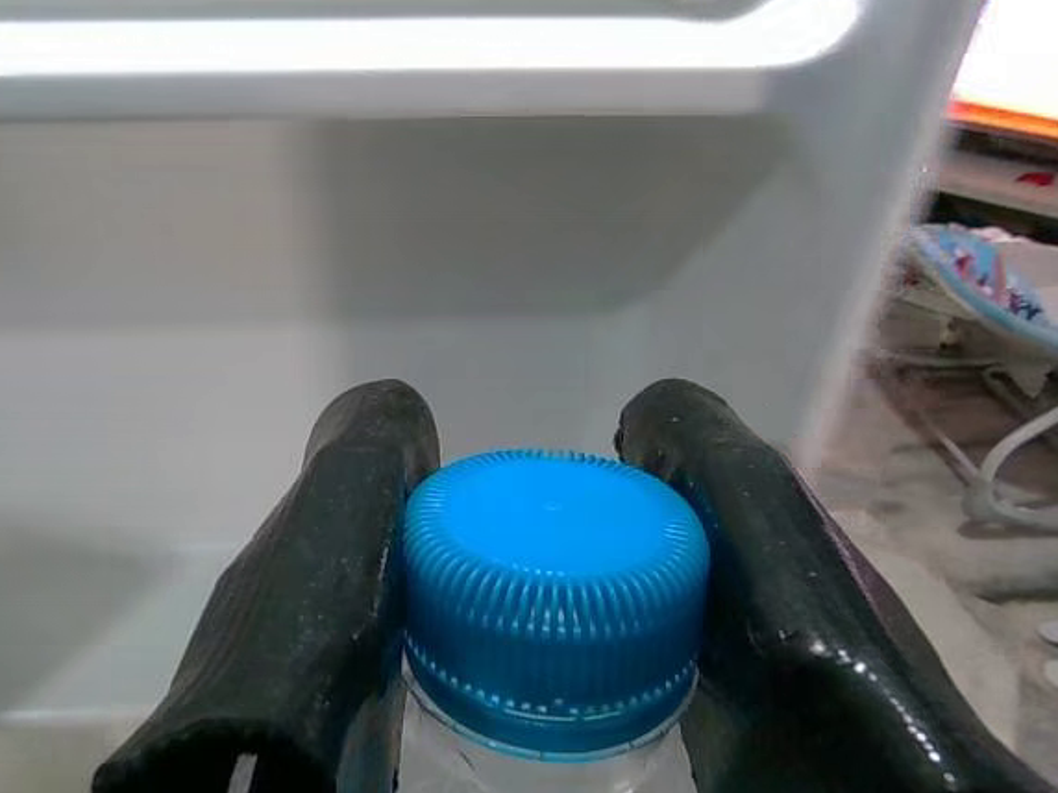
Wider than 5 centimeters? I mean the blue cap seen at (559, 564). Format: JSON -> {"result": false}
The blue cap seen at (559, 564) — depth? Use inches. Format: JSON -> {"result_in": 2.4}
